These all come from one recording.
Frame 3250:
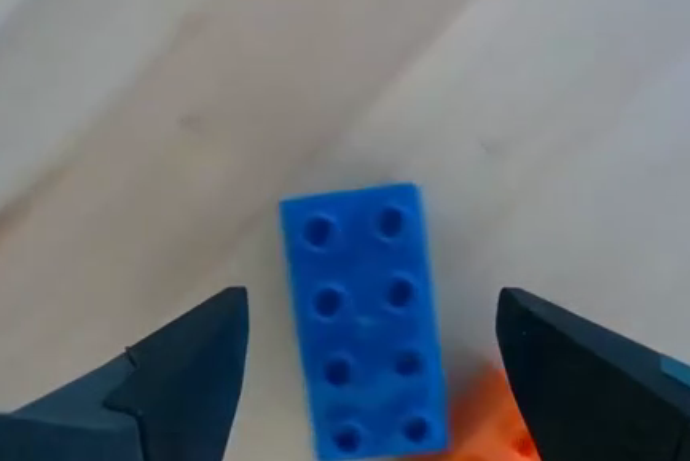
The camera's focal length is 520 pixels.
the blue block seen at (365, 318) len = 6 centimeters
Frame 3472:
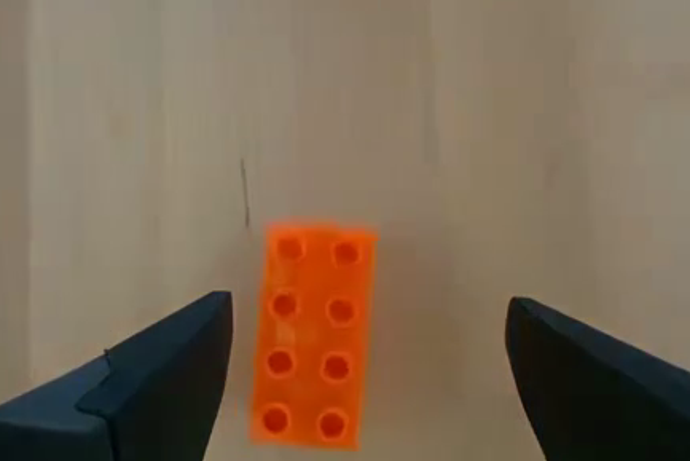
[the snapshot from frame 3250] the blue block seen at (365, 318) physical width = 3 centimeters
